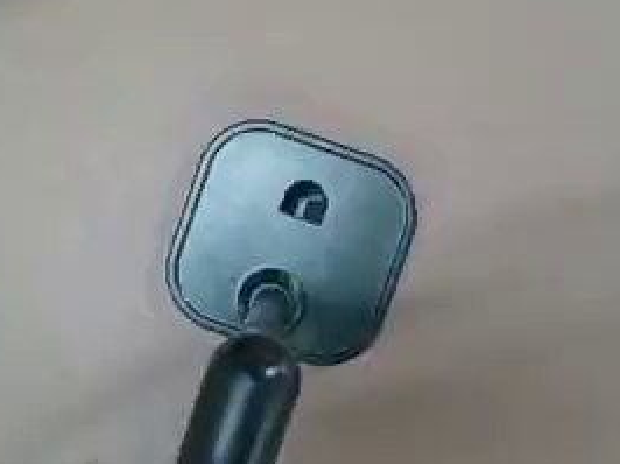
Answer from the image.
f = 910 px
**depth from camera for the phone stand seen at [294, 234]**
~50.2 centimeters

**Looking at this photo, what's the depth of point [604, 336]?**
~52.4 centimeters

**How far is point [604, 336] from the phone stand seen at [294, 234]?**
~18.9 centimeters

**Report the depth value at point [10, 124].**
~51.5 centimeters

